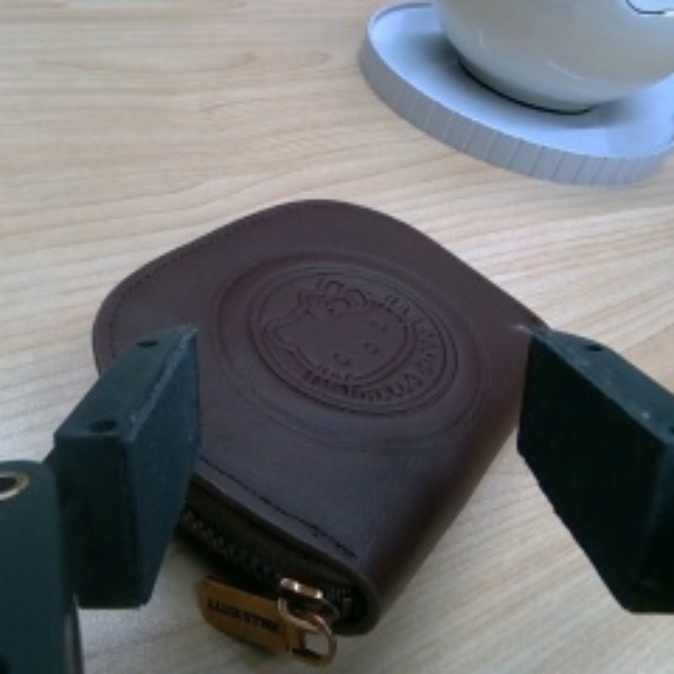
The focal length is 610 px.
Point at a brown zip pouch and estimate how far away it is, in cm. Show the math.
Location: (363, 338)
Endpoints: (118, 286), (447, 521)
Span in pixels = sqrt((447 - 118)**2 + (521 - 286)**2) = 404 px
Real span ~ 8.5 cm
Depth = focal length * real span / span in pixels = 610 * 8.5 / 404 = 12.8 cm
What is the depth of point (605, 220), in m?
0.258
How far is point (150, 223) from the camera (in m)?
0.198
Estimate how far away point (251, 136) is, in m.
0.247
